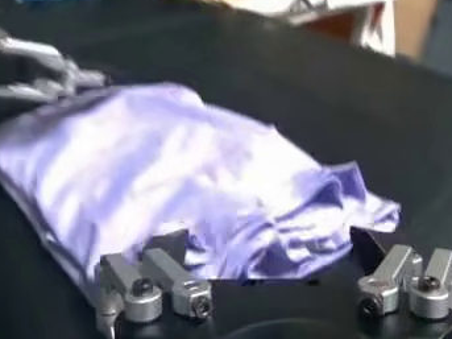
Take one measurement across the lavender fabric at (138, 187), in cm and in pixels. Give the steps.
True span ≈ 25.1 cm
Edge pixels: (14, 197), (359, 170)
Apparent span = √((359 − 14)² + (197 − 170)²) = 346 px
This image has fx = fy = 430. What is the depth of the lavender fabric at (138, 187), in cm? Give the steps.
Distance from the camera = focal length × true span / apparent span = 430 × 25.1 / 346 = 31.2 cm
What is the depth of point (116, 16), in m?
0.771
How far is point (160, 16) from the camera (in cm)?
78.2
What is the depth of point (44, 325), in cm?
24.7
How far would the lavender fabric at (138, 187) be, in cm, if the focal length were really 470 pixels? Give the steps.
Distance from the camera = focal length × true span / apparent span = 470 × 25.1 / 346 = 34.1 cm
